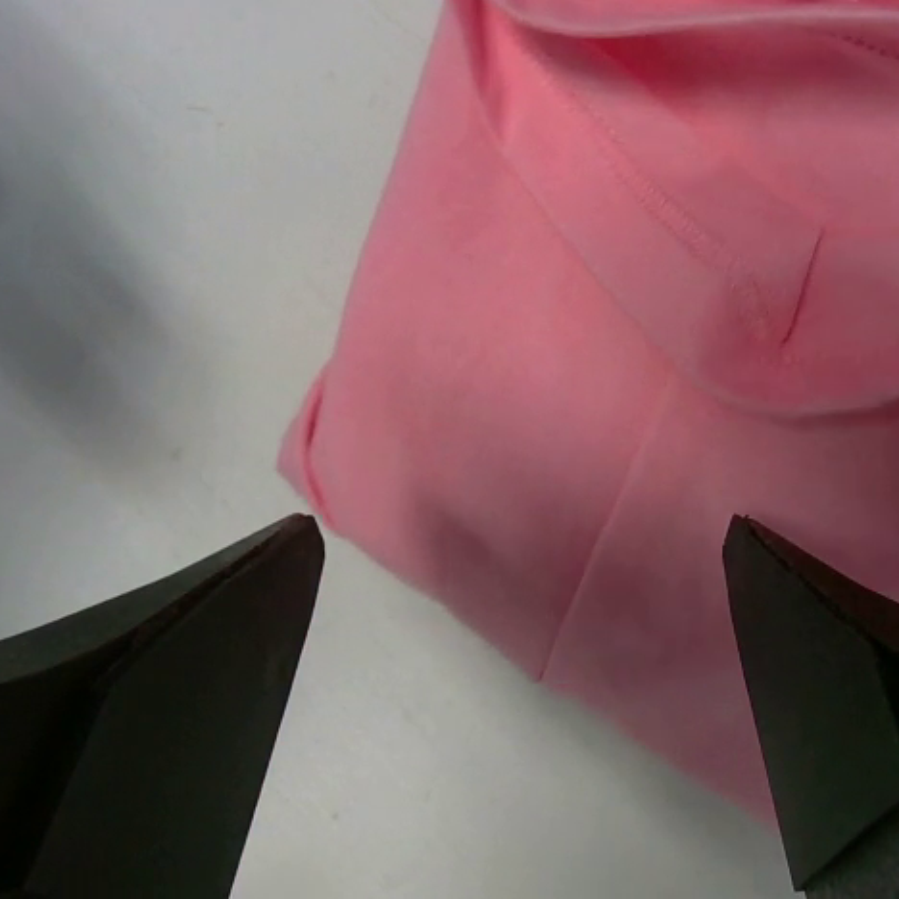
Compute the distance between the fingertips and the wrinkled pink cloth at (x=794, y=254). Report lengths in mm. 77
